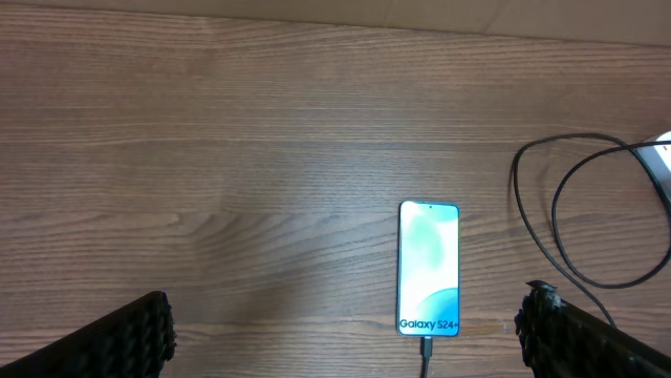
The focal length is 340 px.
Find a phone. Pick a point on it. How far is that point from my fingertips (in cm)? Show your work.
Where the fingertips would meet: pixel (333, 310), depth ~ 9.5 cm
Phone: pixel (427, 318), depth ~ 40.0 cm
Forward = object depth - fingertip depth = 40.0 - 9.5 = 30.5 cm
Right of the fingertips ~ 10.8 cm
Down from the fingertips ~ 11.8 cm
Distance = sqrt(forward**2 + right**2 + down**2) = sqrt(30.5**2 + 10.8**2 + 11.8**2) = 34.4 cm
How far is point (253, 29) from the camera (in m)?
0.441
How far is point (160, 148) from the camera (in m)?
0.404
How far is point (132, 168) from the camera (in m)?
0.396
